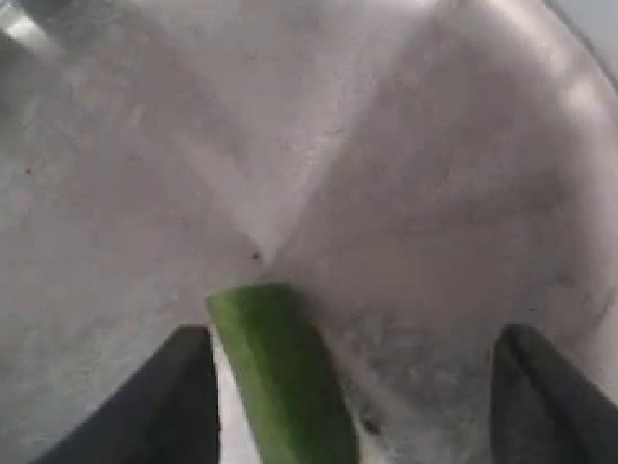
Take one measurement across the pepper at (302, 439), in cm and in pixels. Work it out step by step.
True span ≈ 3.2 cm
Endpoints: (258, 455), (354, 422)
Span in the image = √((354 - 258)² + (455 - 422)²) = 102 px
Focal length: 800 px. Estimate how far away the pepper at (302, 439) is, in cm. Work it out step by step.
Distance from the camera = focal length · true span / span in the image = 800 · 3.2 / 102 = 25.1 cm
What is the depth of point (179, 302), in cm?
26.9
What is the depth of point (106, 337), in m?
0.270
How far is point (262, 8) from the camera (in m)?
0.287
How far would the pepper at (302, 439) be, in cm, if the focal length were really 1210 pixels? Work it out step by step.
Distance from the camera = focal length · true span / span in the image = 1210 · 3.2 / 102 = 38.0 cm
